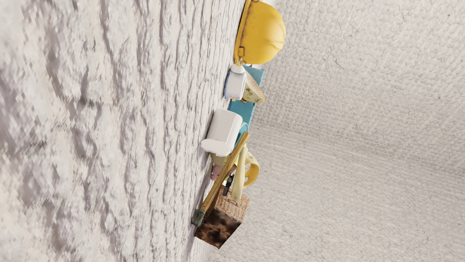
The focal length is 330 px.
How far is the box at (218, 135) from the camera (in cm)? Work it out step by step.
Opposite edges: (230, 111), (213, 153)
Actual span parallel to the image plane ≈ 11.2 cm
Apparent span = √((230 − 213)² + (153 − 111)²) = 45 px
Depth = focal length × actual span ÷ apparent span = 330 × 11.2 ÷ 45 = 82.1 cm
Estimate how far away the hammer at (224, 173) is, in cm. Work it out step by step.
Opposite edges: (247, 132), (193, 224)
Actual span parallel to the image plane ≈ 33.4 cm
Apparent span = √((247 − 193)² + (224 − 132)²) = 107 px
Depth = focal length × actual span ÷ apparent span = 330 × 33.4 ÷ 107 = 103.0 cm
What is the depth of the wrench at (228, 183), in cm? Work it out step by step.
Opposite edges: (232, 174), (223, 195)
Actual span parallel to the image plane ≈ 7.9 cm
Apparent span = √((232 − 223)² + (195 − 174)²) = 23 px
Depth = focal length × actual span ÷ apparent span = 330 × 7.9 ÷ 23 = 113.3 cm
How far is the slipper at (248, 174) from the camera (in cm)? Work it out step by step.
Opposite edges: (246, 145), (234, 201)
Actual span parallel to the image plane ≈ 18.6 cm
Apparent span = √((246 − 234)² + (201 − 145)²) = 57 px
Depth = focal length × actual span ÷ apparent span = 330 × 18.6 ÷ 57 = 107.7 cm
